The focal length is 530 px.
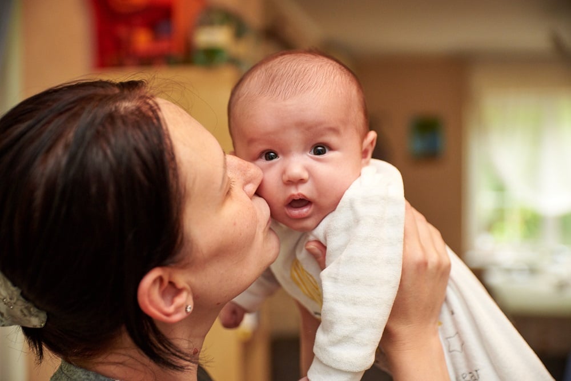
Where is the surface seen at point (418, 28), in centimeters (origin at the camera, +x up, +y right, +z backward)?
(180, 149, -595)

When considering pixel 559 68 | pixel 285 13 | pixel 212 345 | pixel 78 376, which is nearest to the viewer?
pixel 78 376

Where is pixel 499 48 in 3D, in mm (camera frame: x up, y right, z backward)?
(1834, 2758, -6875)

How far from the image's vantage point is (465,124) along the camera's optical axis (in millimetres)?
7141

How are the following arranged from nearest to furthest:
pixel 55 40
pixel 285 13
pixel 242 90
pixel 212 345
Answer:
pixel 242 90, pixel 212 345, pixel 55 40, pixel 285 13

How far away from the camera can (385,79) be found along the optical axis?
24.3 feet

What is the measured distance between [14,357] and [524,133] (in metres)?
6.84

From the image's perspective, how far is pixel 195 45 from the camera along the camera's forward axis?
2.49 m

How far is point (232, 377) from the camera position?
7.60ft

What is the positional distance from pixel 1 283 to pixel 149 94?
32cm

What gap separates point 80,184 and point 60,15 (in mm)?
2408

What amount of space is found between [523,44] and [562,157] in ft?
5.67

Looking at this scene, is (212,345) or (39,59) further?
(39,59)

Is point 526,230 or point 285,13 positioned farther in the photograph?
point 526,230

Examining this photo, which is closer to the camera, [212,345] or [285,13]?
[212,345]

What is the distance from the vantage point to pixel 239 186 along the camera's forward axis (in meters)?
0.82

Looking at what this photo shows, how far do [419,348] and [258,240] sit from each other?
323 millimetres

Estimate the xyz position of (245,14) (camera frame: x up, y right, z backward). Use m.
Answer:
(1.03, -0.23, -3.13)

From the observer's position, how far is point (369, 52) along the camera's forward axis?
7.18 m

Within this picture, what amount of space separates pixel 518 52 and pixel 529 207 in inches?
83.5

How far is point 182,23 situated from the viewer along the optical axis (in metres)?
2.56

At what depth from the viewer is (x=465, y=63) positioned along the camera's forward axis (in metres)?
7.20

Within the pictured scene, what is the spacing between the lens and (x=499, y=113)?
745 cm
